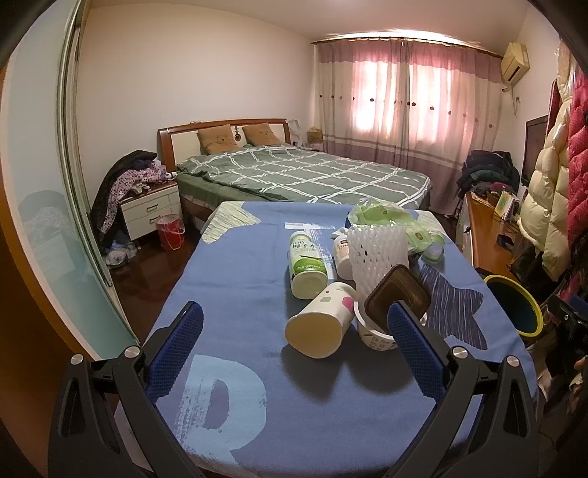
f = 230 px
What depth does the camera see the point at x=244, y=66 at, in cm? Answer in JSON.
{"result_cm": 223.9}
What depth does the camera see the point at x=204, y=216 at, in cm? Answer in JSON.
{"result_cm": 176.3}
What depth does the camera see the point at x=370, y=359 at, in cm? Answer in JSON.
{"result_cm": 24.1}
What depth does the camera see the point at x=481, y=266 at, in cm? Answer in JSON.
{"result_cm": 68.5}
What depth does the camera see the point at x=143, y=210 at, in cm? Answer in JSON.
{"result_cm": 166.2}
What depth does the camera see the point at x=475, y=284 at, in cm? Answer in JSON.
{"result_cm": 34.8}
